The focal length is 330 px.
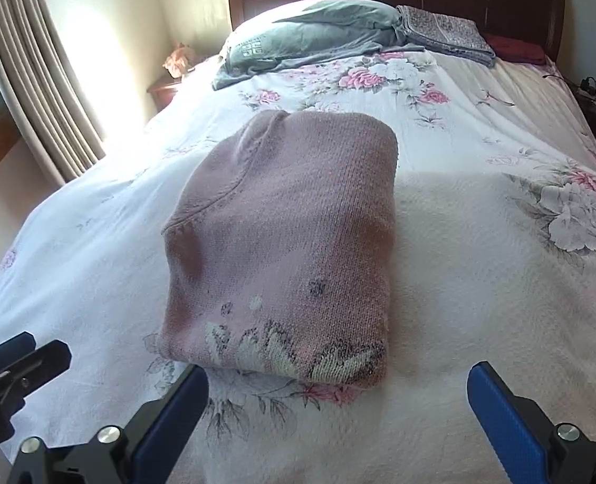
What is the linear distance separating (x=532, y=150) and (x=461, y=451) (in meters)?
0.648

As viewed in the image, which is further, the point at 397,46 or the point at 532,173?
the point at 397,46

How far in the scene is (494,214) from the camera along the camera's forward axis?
320mm

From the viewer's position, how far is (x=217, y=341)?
25.6cm

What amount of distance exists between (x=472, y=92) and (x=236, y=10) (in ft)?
4.430

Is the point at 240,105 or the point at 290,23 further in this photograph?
the point at 290,23

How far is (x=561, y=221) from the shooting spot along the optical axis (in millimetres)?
336

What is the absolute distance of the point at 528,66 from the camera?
104.5cm

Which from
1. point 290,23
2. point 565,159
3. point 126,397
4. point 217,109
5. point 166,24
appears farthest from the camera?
point 166,24

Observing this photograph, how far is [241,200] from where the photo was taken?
308 mm

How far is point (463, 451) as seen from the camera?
168mm

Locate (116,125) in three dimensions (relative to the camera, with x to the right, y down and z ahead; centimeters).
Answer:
(-97.9, -63.5, 146.8)

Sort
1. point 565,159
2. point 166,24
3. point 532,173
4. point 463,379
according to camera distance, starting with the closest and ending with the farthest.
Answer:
point 463,379
point 532,173
point 565,159
point 166,24

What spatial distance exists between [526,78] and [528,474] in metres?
1.484

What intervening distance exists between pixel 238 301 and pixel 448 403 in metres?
0.186

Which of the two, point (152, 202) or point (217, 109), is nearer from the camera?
point (152, 202)

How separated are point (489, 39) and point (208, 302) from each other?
1.655 metres

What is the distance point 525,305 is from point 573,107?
4.100ft

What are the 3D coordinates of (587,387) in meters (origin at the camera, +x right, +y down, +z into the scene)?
(0.268, 0.131, 0.189)

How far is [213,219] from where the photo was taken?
301mm

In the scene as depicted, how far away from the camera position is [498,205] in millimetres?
334

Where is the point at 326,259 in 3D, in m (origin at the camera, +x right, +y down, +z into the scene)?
(0.021, 0.013, 0.243)

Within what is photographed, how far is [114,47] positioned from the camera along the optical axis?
1.313m
